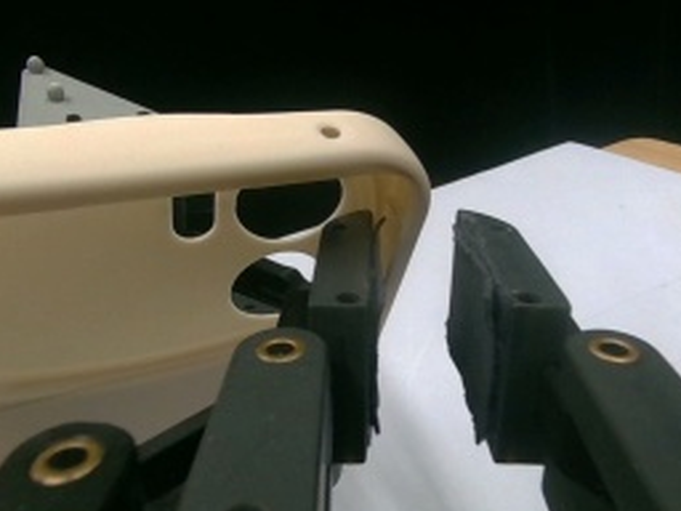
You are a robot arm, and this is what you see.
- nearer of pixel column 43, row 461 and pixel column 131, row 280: Pixel column 43, row 461.
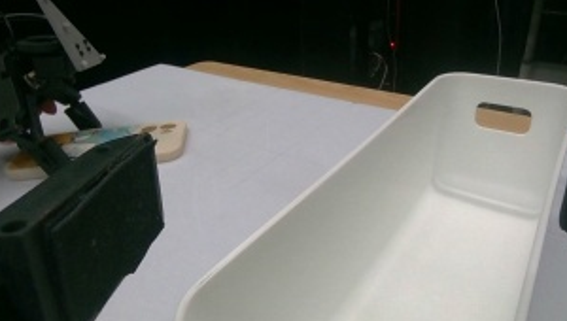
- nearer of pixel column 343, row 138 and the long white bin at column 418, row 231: The long white bin at column 418, row 231.
